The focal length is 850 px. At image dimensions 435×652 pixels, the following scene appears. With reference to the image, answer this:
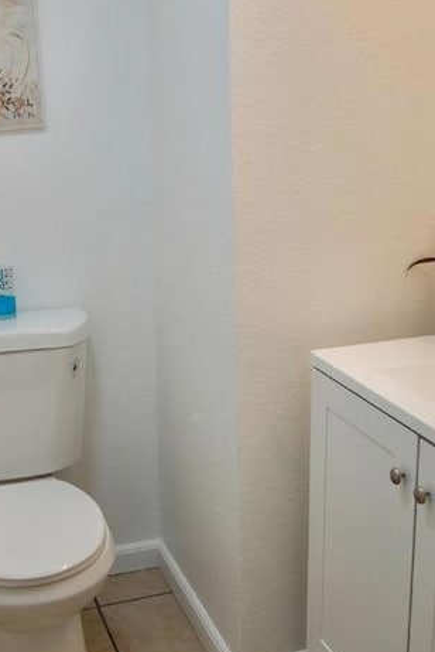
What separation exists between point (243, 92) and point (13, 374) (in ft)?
2.96

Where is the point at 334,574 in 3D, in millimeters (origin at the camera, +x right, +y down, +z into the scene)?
(241, 522, 1844)

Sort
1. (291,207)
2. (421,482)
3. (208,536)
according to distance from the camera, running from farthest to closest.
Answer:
(208,536), (291,207), (421,482)

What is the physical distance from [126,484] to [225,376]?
75 centimetres

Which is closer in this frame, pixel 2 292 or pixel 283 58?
pixel 283 58

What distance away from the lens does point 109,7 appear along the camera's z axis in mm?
2164

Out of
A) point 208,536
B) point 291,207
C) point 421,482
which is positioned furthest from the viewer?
point 208,536

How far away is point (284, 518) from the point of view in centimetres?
201

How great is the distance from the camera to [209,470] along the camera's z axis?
2110 mm

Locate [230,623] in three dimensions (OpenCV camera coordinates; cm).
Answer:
(3, 71, 207)

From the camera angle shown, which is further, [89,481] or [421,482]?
[89,481]

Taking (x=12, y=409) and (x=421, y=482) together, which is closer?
(x=421, y=482)

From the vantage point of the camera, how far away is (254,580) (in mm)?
2006

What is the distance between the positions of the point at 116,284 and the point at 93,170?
324mm

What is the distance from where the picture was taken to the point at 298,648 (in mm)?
2099

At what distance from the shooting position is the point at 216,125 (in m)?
1.81

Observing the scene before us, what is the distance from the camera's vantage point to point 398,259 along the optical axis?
77.0 inches

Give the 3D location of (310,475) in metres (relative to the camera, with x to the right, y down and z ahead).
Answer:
(0.20, 0.33, 1.95)

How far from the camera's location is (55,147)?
2202 mm

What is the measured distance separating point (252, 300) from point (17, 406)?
0.70 m

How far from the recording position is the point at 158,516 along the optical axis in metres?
2.60

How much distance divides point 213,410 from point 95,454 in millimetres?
578

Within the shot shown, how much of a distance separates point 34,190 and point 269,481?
96 centimetres
